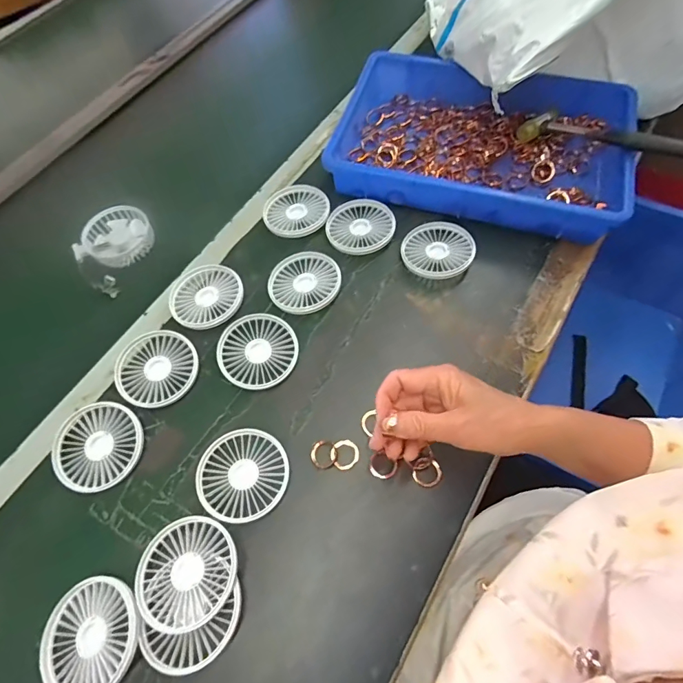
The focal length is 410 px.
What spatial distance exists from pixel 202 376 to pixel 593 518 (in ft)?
1.260

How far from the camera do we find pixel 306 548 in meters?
0.385

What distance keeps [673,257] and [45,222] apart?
3.787 ft

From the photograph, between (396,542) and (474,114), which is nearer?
(396,542)

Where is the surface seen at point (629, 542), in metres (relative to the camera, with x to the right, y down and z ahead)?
(0.176, 0.123, 0.252)

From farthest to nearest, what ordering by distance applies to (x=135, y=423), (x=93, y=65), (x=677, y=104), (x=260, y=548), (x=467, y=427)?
(x=93, y=65)
(x=677, y=104)
(x=135, y=423)
(x=260, y=548)
(x=467, y=427)

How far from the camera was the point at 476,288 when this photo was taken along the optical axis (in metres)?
0.499

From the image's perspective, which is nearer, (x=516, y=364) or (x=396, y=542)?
(x=396, y=542)

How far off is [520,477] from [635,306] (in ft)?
2.169

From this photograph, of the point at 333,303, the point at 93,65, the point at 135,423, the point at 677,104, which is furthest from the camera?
the point at 93,65

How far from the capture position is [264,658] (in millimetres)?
353

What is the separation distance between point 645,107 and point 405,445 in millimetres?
588

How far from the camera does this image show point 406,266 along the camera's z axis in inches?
19.89

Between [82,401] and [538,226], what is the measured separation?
0.573m

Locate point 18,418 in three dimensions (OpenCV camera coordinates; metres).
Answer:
(-0.499, 0.120, 0.638)

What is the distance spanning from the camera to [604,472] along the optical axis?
32.8cm

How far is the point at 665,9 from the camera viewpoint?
48.1cm

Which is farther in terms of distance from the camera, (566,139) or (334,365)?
(566,139)

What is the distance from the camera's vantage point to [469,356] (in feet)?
1.515

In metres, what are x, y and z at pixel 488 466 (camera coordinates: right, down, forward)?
(0.144, 0.123, 0.405)

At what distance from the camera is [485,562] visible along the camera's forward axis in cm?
40.1

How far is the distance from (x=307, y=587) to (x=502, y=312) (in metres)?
0.359

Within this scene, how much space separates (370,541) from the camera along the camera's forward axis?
389 mm
